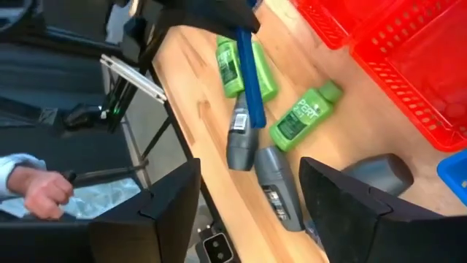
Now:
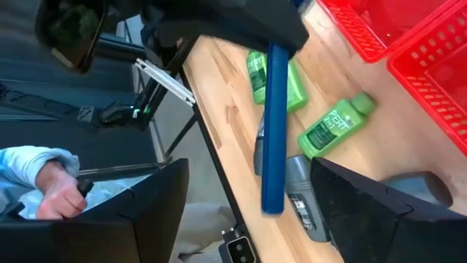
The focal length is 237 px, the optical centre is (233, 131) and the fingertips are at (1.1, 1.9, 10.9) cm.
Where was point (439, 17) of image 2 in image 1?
[393, 4]
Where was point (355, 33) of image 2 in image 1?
[320, 22]
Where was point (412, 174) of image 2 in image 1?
[377, 158]
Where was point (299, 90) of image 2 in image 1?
[269, 81]
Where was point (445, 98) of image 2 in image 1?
[405, 84]
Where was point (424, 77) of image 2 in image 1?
[384, 62]
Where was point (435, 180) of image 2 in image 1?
[397, 161]
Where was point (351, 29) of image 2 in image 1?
[316, 18]
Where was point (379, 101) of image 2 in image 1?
[344, 88]
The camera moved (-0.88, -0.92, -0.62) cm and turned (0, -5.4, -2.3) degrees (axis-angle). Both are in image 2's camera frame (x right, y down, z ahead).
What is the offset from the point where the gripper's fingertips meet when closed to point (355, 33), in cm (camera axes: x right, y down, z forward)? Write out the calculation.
Same point in image 1: (320, 22)
Lens distortion: small, but the shift is too small to rely on once the turn is undone
Estimated depth ≈ 23.5 cm
Right of the camera ≈ 12.3 cm
Down from the camera ≈ -9.8 cm
Offset = (right, down, depth) - fingertips = (12.3, -9.8, 23.5) - (1.1, 1.9, 10.9) = (11.2, -11.7, 12.6) cm
If I closed now, would that point be between the fingertips? no
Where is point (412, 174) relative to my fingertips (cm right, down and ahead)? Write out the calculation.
Same point in image 1: (377, 158)
Lens distortion: small
With the camera's turn undone = (377, 158) rotated by (0, 5.4, 2.3) degrees = (408, 166)
Shift in y = 166 - 174 = -8 px, too small to triangulate
Estimated depth ≈ 20.9 cm
Right of the camera ≈ 16.1 cm
Down from the camera ≈ 3.9 cm
Offset = (right, down, depth) - fingertips = (16.1, 3.9, 20.9) - (1.1, 1.9, 10.9) = (15.0, 2.0, 10.0) cm
If I closed now, would that point be between the fingertips? no
